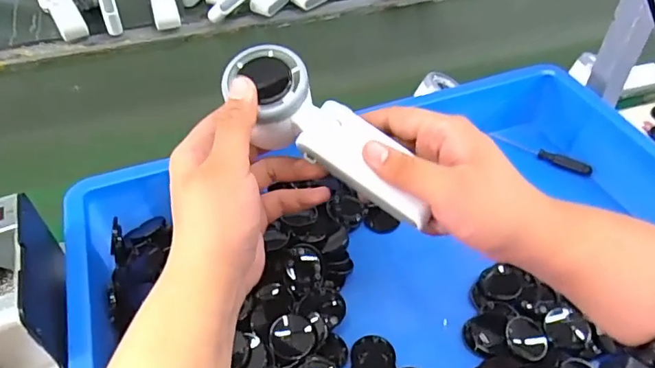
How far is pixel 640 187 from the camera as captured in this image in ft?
1.74

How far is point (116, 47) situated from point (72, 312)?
577 mm

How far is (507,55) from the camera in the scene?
100.2cm

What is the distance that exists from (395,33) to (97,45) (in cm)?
54.1

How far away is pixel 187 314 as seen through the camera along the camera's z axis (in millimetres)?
279

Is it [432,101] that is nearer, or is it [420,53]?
[432,101]

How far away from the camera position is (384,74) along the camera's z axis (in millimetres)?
1009

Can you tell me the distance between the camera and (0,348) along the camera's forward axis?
1.146 feet

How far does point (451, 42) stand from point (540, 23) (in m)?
0.17

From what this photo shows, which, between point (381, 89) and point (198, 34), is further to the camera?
point (381, 89)

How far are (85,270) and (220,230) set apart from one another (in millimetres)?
190

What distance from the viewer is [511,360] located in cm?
41.8

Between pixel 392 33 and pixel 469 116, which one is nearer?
pixel 469 116

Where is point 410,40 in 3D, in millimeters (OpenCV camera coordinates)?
(166, -285, 997)

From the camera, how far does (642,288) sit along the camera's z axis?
302mm

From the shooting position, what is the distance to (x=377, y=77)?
39.69 inches

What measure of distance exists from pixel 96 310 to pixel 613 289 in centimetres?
37.7

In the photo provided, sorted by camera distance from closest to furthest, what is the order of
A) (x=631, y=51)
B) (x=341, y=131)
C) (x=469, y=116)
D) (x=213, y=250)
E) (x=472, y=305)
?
(x=213, y=250) < (x=341, y=131) < (x=472, y=305) < (x=631, y=51) < (x=469, y=116)

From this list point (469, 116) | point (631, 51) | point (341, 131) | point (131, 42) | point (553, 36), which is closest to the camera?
point (341, 131)

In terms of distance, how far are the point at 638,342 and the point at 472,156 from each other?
0.16m

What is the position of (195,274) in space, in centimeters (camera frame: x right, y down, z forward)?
(-7.6, 5.3, 29.0)

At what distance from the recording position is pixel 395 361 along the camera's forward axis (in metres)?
0.43

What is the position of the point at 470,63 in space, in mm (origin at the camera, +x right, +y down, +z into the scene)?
(291, -245, 1019)
